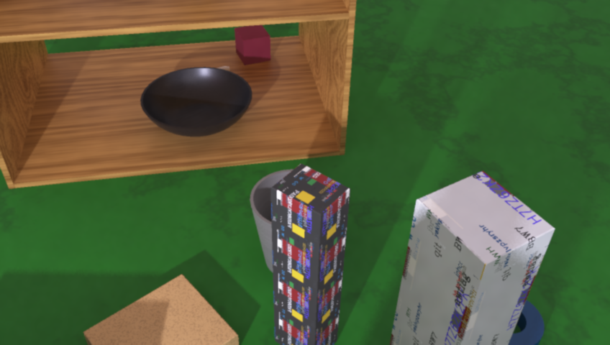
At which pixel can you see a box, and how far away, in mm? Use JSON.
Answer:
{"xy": [308, 256], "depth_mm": 467}

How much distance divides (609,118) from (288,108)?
17.76 inches

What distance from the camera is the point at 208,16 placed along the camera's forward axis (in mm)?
651

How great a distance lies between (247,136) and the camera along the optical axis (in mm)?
806

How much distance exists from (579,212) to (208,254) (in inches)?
16.93

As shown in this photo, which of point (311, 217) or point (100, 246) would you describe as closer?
point (311, 217)

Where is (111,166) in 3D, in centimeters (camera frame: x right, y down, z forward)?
(-23.7, -0.8, 75.6)

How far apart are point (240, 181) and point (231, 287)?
163 mm

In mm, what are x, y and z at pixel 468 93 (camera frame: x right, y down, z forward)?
(240, -116, 904)

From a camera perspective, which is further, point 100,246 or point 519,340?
point 100,246

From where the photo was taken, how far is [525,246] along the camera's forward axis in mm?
410

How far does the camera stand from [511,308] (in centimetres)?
46.4

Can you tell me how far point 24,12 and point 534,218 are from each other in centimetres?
54.6

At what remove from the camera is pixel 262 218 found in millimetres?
578

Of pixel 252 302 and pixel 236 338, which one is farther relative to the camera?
pixel 252 302

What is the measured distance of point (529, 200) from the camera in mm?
732

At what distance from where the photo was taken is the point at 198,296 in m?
0.590

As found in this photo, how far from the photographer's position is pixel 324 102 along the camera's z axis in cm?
85.2

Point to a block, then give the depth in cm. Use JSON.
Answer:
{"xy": [252, 44], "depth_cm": 92.2}
